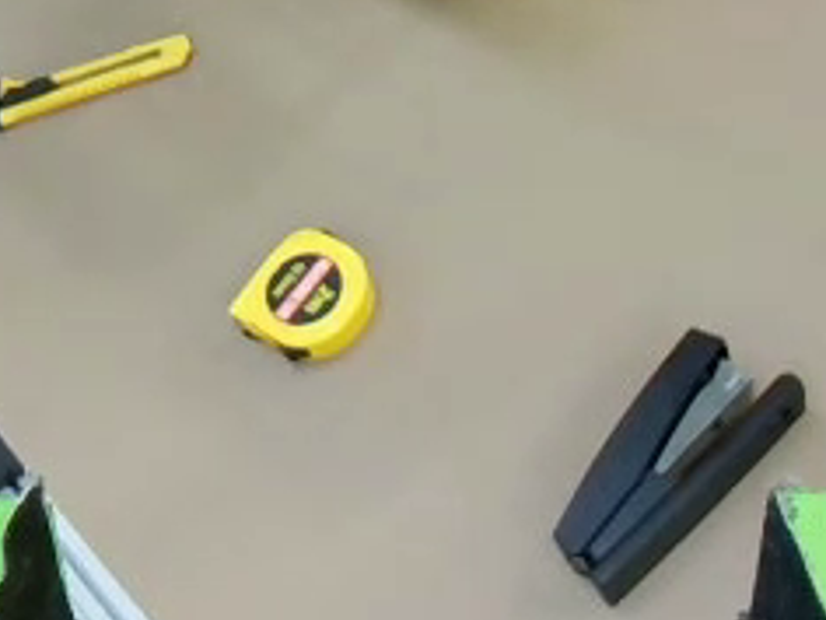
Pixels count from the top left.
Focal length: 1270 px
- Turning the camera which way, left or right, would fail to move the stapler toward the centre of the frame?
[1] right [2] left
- [2]
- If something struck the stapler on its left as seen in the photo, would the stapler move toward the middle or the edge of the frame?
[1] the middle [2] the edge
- [2]
